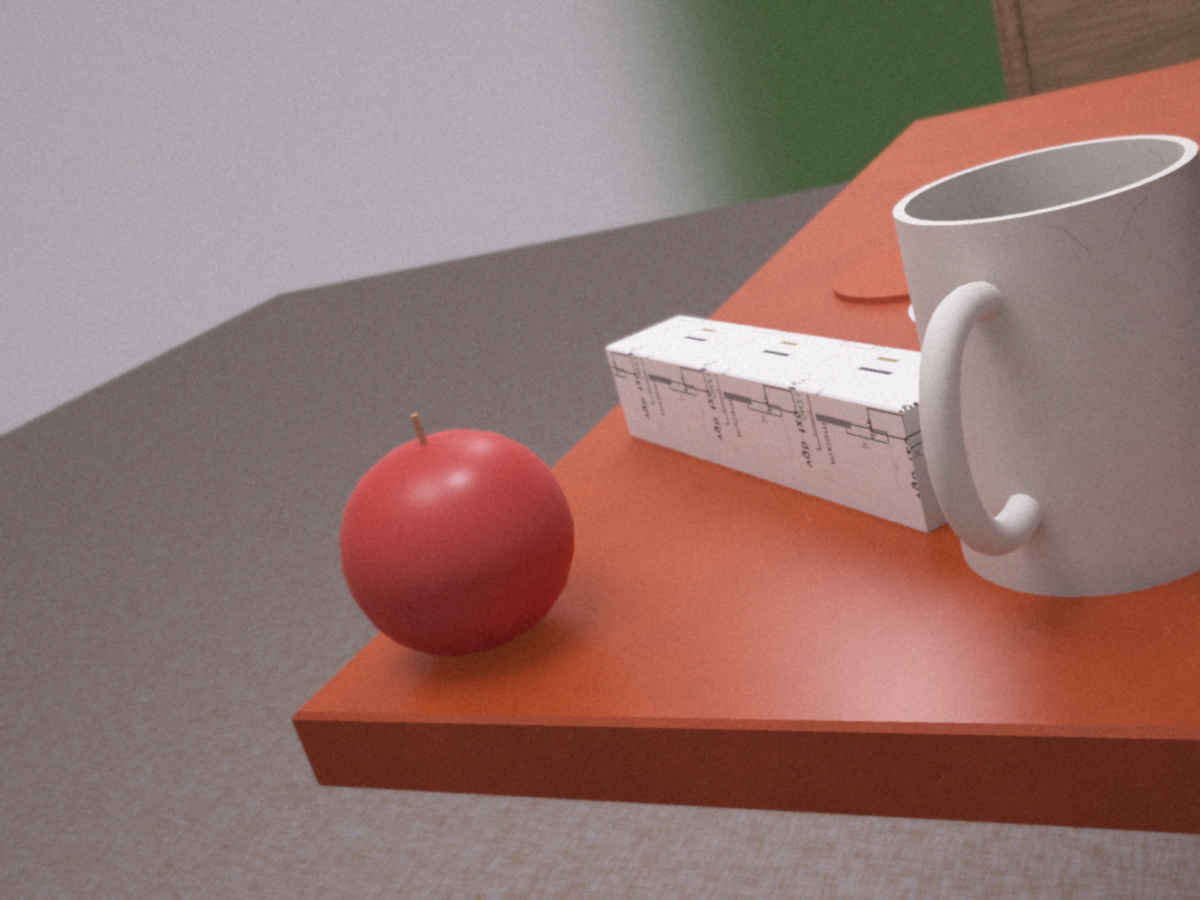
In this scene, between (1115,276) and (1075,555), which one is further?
(1075,555)

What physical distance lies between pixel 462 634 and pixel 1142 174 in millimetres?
239

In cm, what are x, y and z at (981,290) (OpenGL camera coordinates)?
(9.5, 4.0, -31.9)

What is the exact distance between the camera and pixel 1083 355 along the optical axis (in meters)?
0.322

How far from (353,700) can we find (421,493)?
7.7cm

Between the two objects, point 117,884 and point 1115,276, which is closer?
point 1115,276

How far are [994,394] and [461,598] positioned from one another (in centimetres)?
16.4

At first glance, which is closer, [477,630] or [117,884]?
[477,630]

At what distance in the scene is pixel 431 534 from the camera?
0.381m

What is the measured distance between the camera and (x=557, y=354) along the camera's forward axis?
12.570 ft

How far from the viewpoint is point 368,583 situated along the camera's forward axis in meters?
0.391

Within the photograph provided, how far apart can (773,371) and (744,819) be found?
117.2 centimetres

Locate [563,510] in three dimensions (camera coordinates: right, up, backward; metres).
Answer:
(-0.012, -0.019, -0.407)

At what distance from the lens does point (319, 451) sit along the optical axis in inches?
140.59

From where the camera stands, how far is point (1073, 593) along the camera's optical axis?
0.349m

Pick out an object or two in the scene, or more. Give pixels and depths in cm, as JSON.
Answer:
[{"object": "box", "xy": [784, 411], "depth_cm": 45.3}]

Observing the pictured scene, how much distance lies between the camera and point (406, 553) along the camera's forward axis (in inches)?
15.03

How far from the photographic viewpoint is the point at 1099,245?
0.312 m
